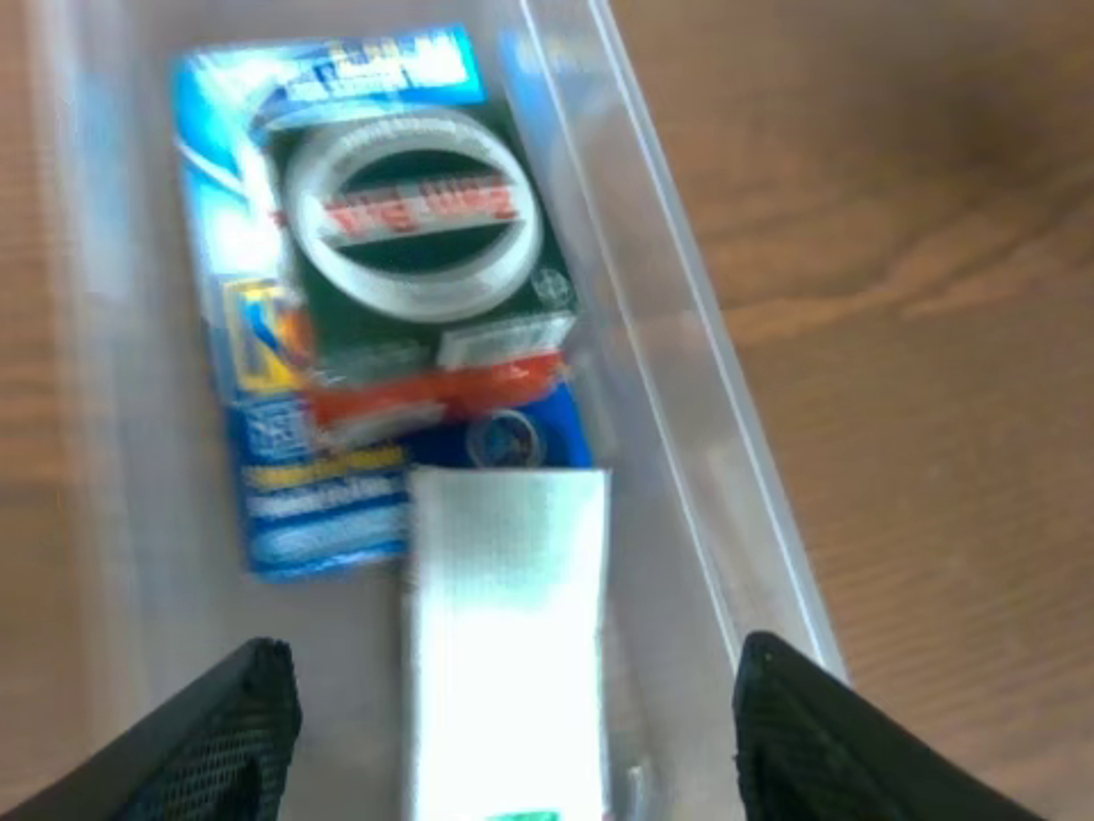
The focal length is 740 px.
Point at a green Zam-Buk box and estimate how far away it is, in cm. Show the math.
Location: (434, 283)
Endpoints: (404, 115), (450, 371)
Span in the image = sqrt((450 - 404)^2 + (371 - 115)^2) = 260 px
Real span: about 6.4 cm
Depth = focal length * real span / span in the image = 740 * 6.4 / 260 = 18.2 cm
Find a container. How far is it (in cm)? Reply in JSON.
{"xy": [707, 559], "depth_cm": 25.4}
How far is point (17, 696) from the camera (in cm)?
20.9
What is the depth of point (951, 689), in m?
0.254
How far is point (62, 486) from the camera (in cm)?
22.8
